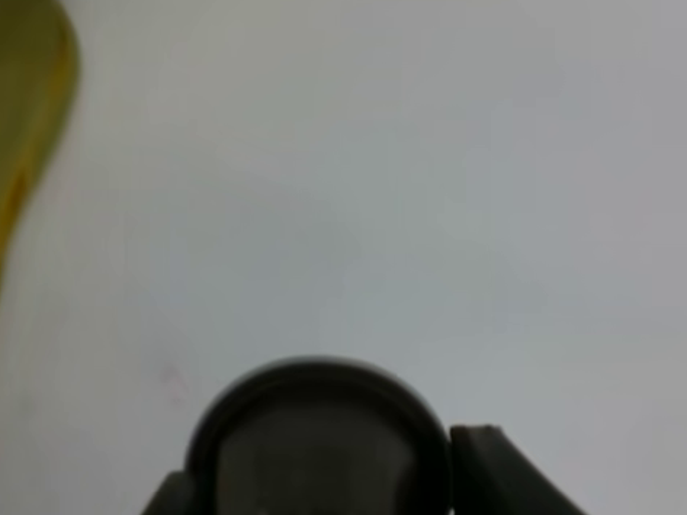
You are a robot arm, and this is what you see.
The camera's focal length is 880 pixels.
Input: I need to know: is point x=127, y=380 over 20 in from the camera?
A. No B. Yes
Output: A
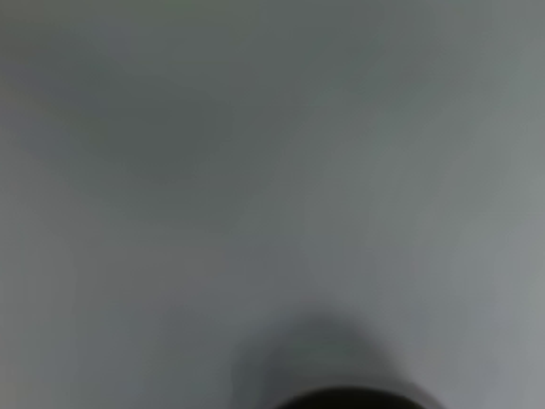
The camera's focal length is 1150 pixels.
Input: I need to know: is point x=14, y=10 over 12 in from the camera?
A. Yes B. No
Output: B
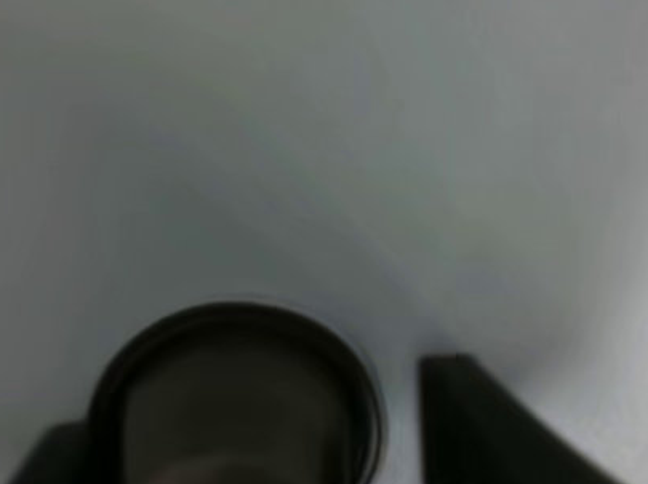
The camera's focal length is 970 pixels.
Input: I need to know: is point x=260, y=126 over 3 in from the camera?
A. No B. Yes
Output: B
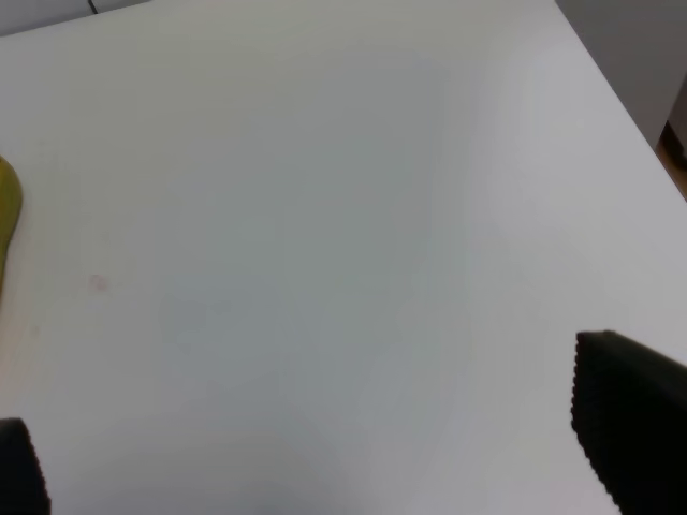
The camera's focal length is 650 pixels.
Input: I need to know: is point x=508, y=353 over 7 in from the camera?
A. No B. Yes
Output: B
